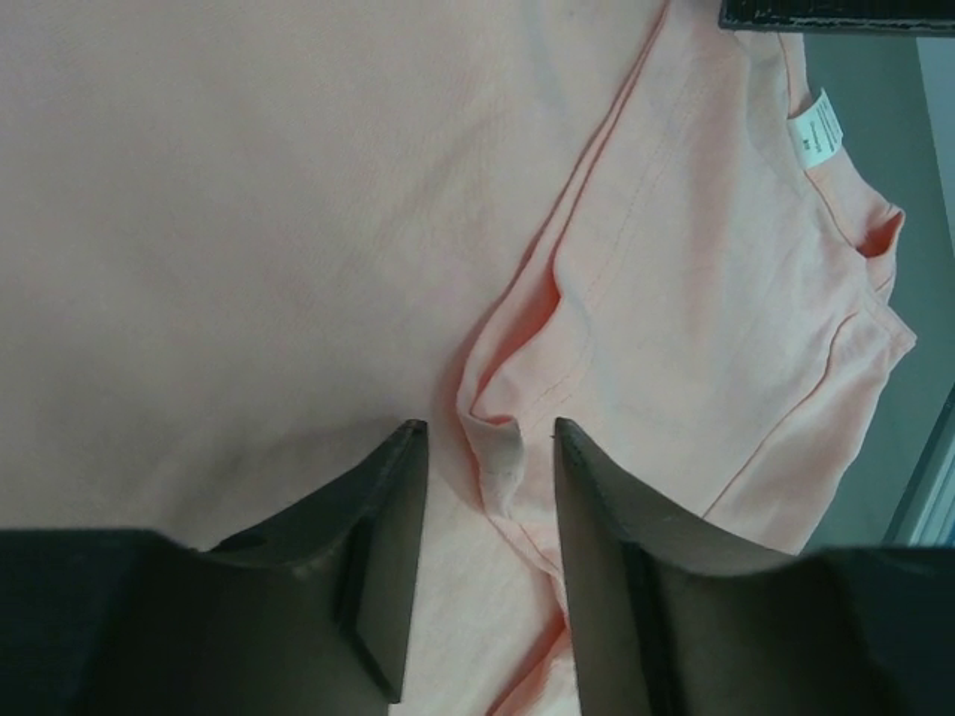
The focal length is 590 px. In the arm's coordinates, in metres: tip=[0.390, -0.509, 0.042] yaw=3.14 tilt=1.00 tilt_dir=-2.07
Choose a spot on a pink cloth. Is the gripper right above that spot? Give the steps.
Pink cloth: pixel (276, 208)
Where the gripper would land: (462, 427)
Offset right in the image ≈ -0.048 m
Offset up in the image ≈ 0.054 m
Image right, in the arm's axes = (cos(yaw), sin(yaw)) = (cos(3.14), sin(3.14)) = (-1.000, 0.002)
Image up, in the arm's axes = (-sin(yaw), cos(yaw)) = (-0.002, -1.000)
Move = offset right × image right + offset up × image up = -0.048 × (-1.000, 0.002) + 0.054 × (-0.002, -1.000) = (0.048, -0.054) m
New position = tip + move = (0.390, -0.509) + (0.048, -0.054) = (0.438, -0.563) m
Length of the move = √(0.048² + (-0.054)²) = 0.072 m
Lined up (within 0.02 m)? 0.072 ≥ 0.02, so no
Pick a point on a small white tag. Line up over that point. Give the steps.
Small white tag: pixel (813, 130)
Where the gripper would land: (462, 427)
Offset right in the image ≈ 0.179 m
Offset up in the image ≈ 0.114 m
Image right, in the arm's axes = (cos(yaw), sin(yaw)) = (cos(3.14), sin(3.14)) = (-1.000, 0.002)
Image up, in the arm's axes = (-sin(yaw), cos(yaw)) = (-0.002, -1.000)
Move = offset right × image right + offset up × image up = 0.179 × (-1.000, 0.002) + 0.114 × (-0.002, -1.000) = (-0.179, -0.114) m
New position = tip + move = (0.390, -0.509) + (-0.179, -0.114) = (0.211, -0.623) m
Length of the move = √((-0.179)² + (-0.114)²) = 0.212 m
Lined up to begin with (within 0.02 m)? 0.212 ≥ 0.02, so no
